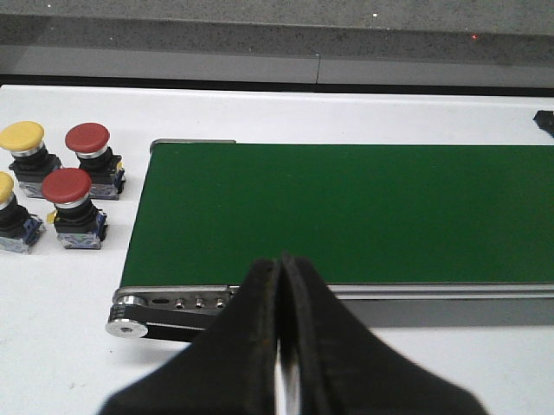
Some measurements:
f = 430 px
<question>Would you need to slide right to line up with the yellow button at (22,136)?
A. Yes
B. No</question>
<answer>B</answer>
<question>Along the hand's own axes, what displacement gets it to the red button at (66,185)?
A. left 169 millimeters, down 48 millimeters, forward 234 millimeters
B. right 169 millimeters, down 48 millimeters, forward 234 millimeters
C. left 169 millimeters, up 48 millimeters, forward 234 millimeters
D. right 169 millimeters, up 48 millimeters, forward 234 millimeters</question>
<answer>A</answer>
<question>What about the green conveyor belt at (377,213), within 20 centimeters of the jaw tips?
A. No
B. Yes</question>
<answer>A</answer>
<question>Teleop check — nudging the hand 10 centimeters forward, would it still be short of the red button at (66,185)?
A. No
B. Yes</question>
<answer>B</answer>
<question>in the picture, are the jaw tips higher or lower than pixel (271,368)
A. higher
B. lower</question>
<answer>A</answer>
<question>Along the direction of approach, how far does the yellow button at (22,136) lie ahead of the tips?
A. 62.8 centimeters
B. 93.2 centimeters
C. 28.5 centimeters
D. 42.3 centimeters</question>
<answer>C</answer>
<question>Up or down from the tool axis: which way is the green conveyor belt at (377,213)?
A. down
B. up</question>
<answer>A</answer>
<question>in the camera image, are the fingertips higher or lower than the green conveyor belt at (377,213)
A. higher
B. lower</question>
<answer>B</answer>
